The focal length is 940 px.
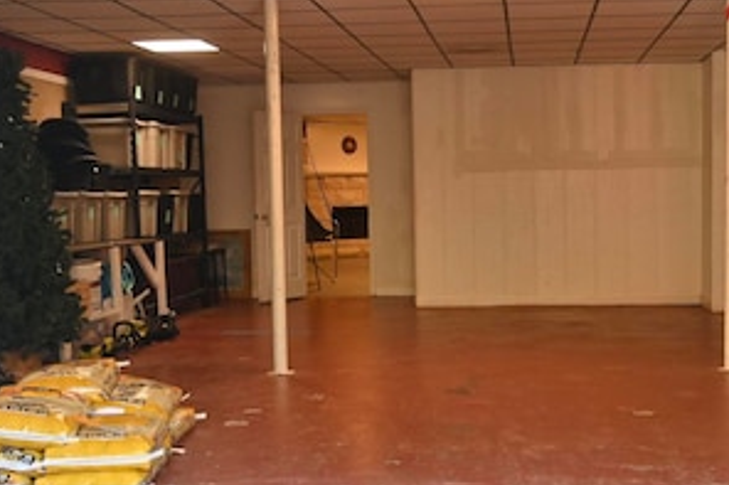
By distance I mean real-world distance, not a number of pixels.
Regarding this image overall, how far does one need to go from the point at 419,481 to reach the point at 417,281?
6712mm

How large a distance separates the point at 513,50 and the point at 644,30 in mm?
1512

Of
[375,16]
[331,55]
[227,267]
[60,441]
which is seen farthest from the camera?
[227,267]

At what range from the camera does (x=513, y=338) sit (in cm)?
813

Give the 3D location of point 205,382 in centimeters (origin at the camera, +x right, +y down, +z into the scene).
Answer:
(-107, 96, 652)

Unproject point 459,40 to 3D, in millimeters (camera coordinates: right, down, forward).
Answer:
(886, -1851, 8674)

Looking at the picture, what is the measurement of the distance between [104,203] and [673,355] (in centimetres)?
507

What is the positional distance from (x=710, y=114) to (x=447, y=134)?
2867mm

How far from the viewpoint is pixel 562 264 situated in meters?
10.5

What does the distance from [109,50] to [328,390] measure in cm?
468

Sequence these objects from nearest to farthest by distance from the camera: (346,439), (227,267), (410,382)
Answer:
(346,439)
(410,382)
(227,267)

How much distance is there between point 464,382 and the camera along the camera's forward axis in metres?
6.25

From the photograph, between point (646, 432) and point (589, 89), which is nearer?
point (646, 432)

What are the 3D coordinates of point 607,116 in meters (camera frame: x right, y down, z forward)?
(2.69, -1.39, 10.26)

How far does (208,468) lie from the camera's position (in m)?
4.41

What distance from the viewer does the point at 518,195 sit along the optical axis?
10.5 m

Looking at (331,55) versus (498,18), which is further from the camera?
(331,55)

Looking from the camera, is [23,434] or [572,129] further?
[572,129]

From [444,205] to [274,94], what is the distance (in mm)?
4242

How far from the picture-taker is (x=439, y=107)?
1059 cm

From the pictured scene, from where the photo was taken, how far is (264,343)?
8.27 meters

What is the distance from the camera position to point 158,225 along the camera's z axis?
1012cm

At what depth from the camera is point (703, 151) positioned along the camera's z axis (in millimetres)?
10024
